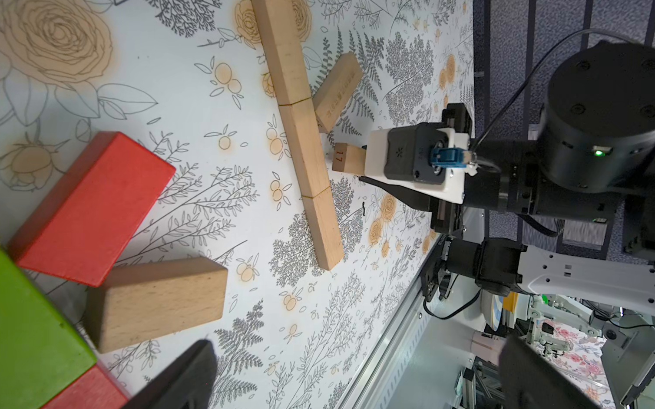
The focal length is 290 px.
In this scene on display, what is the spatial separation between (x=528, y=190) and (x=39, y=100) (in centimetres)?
29.0

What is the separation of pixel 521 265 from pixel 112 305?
528 mm

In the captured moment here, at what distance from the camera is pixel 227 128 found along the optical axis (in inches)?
7.95

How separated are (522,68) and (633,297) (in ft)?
1.500

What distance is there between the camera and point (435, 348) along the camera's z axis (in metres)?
0.603

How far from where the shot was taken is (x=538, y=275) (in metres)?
0.439

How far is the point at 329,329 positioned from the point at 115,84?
271 millimetres

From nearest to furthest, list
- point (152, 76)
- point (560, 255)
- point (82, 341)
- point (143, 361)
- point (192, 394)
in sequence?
point (192, 394)
point (82, 341)
point (152, 76)
point (143, 361)
point (560, 255)

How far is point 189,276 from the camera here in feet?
0.555

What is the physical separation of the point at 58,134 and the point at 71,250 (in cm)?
5.2

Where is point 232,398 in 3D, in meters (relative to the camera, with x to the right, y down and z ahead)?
(-0.071, 0.138, 0.239)

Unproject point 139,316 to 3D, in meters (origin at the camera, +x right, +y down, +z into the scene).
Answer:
(-0.090, 0.050, 0.154)

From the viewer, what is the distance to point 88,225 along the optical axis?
5.24 inches

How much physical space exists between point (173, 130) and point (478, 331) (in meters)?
0.990

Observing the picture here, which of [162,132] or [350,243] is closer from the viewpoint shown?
[162,132]

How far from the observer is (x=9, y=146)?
13.3 cm

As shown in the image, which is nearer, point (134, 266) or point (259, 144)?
point (134, 266)

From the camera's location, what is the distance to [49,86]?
0.138 meters

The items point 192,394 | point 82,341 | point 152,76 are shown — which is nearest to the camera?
point 192,394

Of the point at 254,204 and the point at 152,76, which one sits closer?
the point at 152,76

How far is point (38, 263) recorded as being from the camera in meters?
0.124

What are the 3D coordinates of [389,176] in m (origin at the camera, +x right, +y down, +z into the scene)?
(0.041, -0.017, 0.185)

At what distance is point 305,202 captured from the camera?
0.263 m
